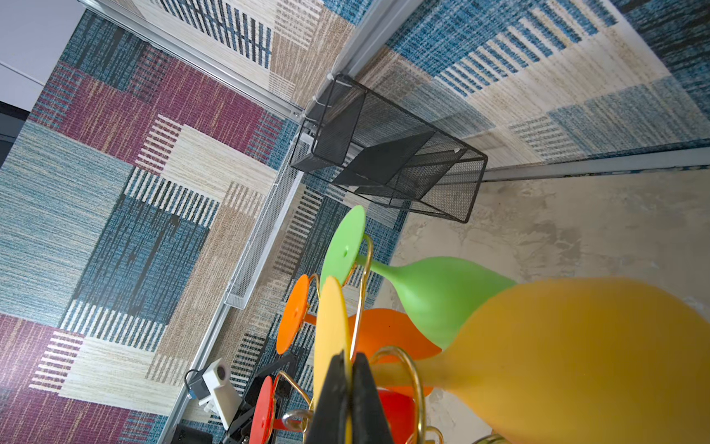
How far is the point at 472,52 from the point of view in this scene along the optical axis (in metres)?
0.358

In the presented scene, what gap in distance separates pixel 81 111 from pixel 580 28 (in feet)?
3.065

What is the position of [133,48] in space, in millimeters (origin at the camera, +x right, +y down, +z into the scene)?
(-541, -395, 649)

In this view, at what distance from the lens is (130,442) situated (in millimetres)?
715

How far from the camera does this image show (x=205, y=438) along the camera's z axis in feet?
1.420

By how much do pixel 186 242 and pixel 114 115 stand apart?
1.081 ft

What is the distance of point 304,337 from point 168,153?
2.005ft

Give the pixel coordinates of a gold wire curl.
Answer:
[419,392]

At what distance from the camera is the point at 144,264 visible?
694 mm

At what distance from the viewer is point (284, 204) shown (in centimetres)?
72.5

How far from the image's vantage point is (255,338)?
2.649 ft

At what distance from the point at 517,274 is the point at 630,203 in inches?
6.62

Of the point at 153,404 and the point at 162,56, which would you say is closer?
the point at 162,56

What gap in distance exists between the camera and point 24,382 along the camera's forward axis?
0.630m

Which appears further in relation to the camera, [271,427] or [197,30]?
[197,30]

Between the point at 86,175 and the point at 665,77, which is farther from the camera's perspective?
the point at 86,175

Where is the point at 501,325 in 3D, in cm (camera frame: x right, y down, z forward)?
(6.4, 4.2, 12.6)

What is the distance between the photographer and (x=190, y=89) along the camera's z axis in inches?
27.50
